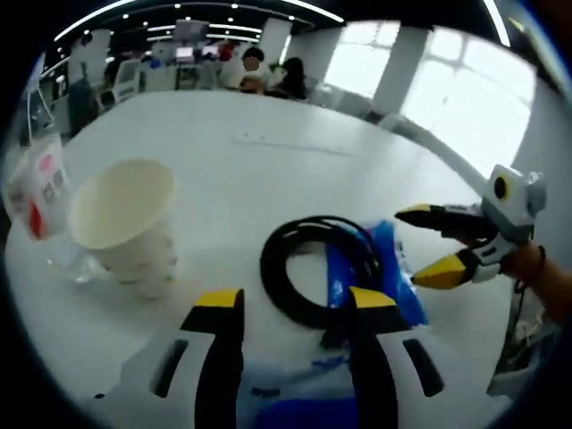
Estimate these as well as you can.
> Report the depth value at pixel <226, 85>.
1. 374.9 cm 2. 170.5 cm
2
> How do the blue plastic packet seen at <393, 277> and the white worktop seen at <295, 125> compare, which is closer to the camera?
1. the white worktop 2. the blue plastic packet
2
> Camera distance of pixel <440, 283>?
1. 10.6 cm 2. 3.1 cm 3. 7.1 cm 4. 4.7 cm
1
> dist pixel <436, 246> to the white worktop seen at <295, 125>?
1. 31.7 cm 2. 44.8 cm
2
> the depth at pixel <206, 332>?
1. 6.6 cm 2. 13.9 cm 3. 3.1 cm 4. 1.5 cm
1
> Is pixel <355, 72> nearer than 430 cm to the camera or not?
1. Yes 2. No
1
